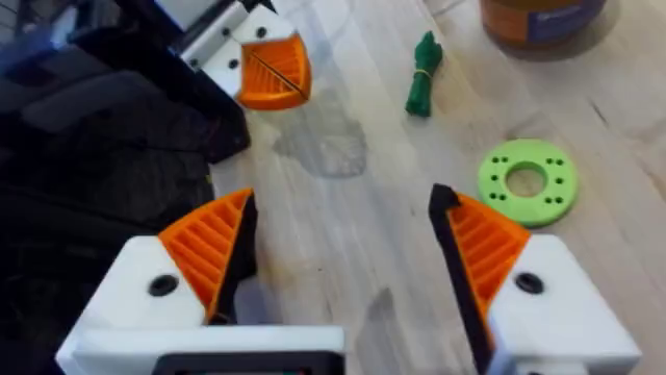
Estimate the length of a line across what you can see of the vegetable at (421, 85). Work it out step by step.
Physical span ≈ 10.0 cm
Edge pixels: (415, 115), (432, 33)
Apparent span = √((432 - 415)² + (115 - 33)²) = 84 px
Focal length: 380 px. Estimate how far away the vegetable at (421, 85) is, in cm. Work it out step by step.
Distance from the camera = focal length · physical span / apparent span = 380 · 10.0 / 84 = 45.2 cm
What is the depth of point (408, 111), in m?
0.46
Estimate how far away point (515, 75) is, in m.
0.43
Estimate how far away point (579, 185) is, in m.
0.37
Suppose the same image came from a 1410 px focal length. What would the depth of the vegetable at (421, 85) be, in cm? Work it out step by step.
Distance from the camera = focal length · physical span / apparent span = 1410 · 10.0 / 84 = 167.9 cm
